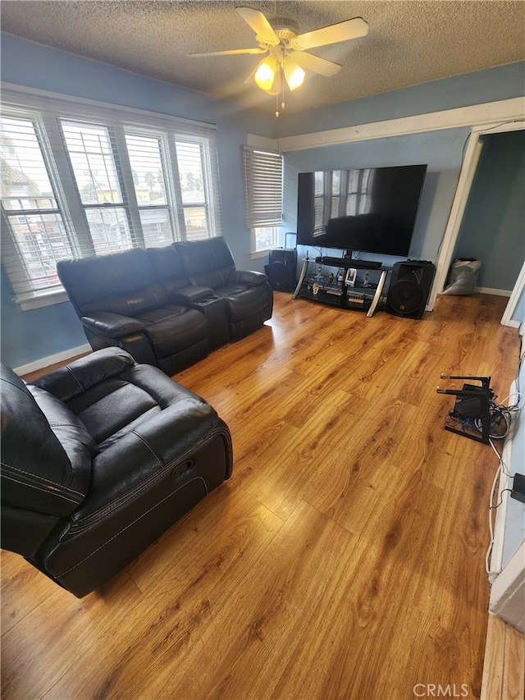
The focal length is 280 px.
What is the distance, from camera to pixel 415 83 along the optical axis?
299cm

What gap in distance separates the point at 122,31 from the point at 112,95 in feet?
2.31

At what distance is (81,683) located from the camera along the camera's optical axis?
91cm

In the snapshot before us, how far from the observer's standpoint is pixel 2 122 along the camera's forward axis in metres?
2.12

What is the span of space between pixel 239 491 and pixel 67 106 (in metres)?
3.33

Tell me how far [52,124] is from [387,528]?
3737 millimetres

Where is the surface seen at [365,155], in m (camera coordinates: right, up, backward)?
(1.34, 2.53, -3.61)

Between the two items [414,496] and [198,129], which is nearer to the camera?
[414,496]

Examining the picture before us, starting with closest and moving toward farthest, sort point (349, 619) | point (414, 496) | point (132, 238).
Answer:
point (349, 619), point (414, 496), point (132, 238)

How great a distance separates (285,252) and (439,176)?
6.73 ft

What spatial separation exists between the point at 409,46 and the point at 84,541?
3.82 metres

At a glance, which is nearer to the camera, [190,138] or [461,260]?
[190,138]

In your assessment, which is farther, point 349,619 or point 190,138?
point 190,138

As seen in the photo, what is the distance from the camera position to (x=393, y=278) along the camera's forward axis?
3.42m

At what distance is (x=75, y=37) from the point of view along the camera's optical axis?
2.06 metres

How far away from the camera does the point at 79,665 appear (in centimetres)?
94

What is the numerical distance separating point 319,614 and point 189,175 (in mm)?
4098

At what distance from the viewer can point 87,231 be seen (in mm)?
2719

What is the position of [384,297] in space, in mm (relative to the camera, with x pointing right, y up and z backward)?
(1637, 706, -3721)

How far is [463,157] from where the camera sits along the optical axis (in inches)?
118

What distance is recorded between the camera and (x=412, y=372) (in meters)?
2.41

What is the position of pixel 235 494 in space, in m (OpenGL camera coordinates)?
(-0.14, -0.77, -1.47)

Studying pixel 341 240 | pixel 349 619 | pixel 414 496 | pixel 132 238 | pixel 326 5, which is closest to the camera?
pixel 349 619
